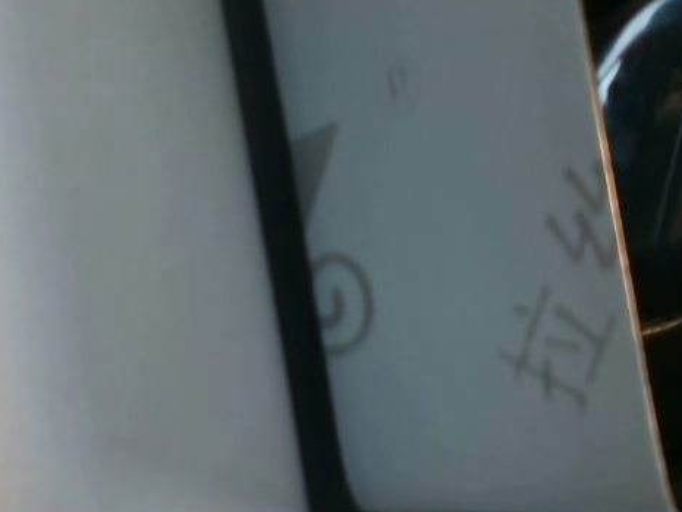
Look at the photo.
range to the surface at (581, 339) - 7.7 centimetres
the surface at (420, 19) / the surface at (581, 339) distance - 3.1 centimetres
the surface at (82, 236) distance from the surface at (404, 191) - 3.0 centimetres
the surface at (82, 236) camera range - 8.2 centimetres
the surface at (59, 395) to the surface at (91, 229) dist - 1.6 centimetres
